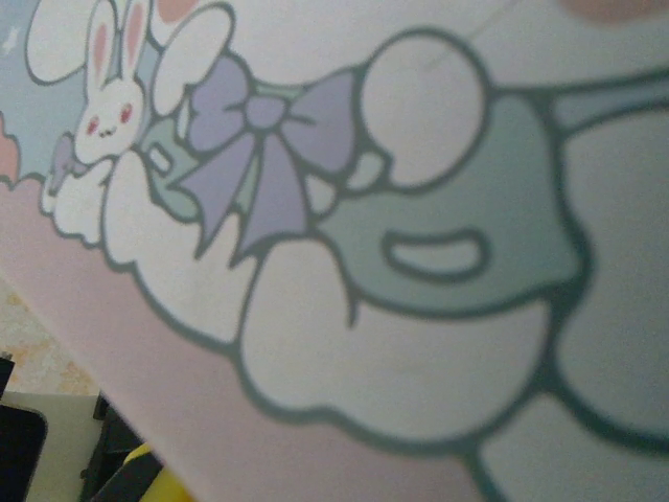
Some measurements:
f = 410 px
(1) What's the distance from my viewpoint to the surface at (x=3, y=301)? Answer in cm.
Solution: Approx. 52.2 cm.
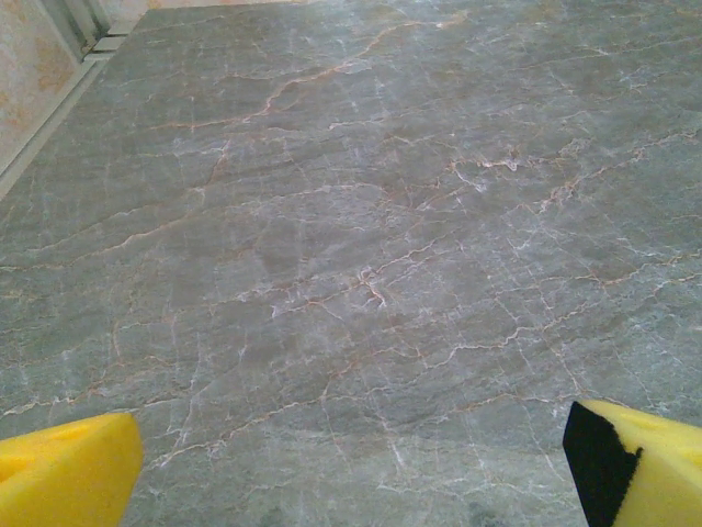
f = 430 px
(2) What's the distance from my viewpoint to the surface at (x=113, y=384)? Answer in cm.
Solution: Approx. 18.0 cm.
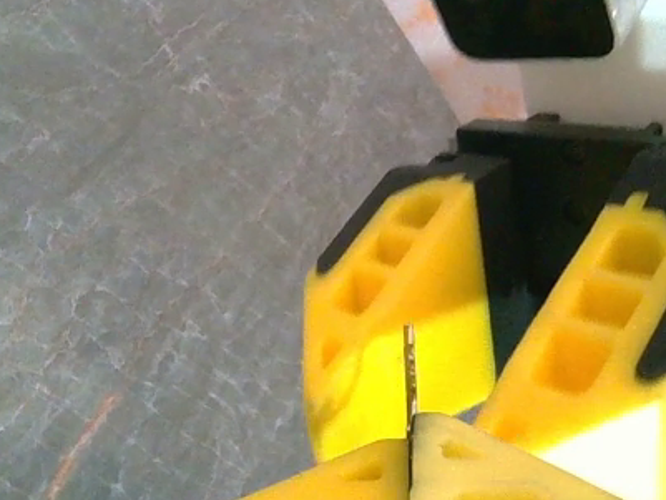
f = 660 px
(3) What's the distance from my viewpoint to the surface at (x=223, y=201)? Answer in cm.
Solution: Approx. 42.2 cm.
